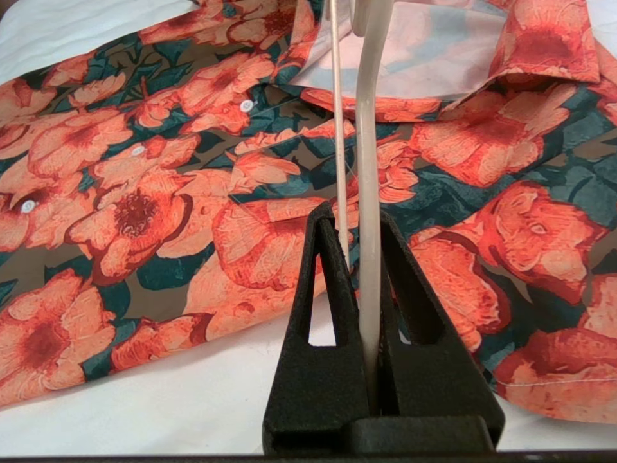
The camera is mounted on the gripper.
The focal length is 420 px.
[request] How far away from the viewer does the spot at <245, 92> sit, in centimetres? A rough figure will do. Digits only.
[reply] 37
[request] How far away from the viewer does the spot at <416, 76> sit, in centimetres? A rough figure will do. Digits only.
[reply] 32
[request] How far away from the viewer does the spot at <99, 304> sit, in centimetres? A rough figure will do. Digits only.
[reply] 28
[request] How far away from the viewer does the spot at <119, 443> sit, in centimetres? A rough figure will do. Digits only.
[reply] 23
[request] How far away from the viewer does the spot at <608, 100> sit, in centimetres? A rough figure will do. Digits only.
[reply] 22
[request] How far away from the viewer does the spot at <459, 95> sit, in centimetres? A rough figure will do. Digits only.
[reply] 29
